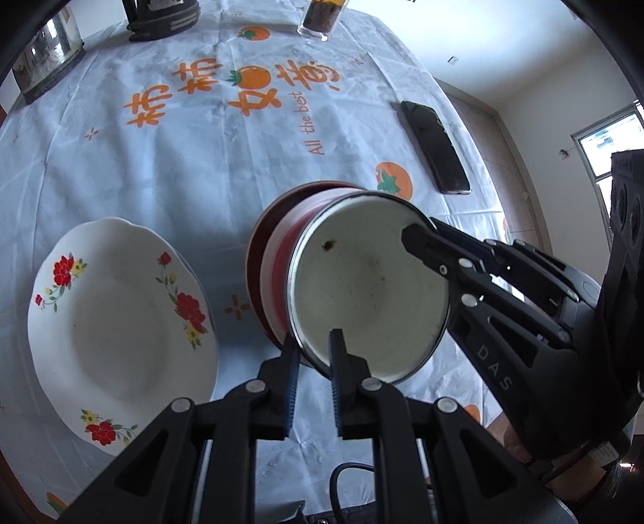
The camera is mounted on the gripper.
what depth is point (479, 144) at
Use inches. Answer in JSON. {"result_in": 70.4}
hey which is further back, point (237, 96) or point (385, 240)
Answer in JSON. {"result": "point (237, 96)"}
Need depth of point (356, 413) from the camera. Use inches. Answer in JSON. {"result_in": 2.7}
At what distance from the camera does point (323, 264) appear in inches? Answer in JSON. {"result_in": 6.1}
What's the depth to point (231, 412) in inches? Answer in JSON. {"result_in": 2.5}
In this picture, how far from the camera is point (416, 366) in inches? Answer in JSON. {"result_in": 5.3}
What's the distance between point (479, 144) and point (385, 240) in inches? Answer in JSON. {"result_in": 103.2}
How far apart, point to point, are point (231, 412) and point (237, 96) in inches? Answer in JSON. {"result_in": 11.7}
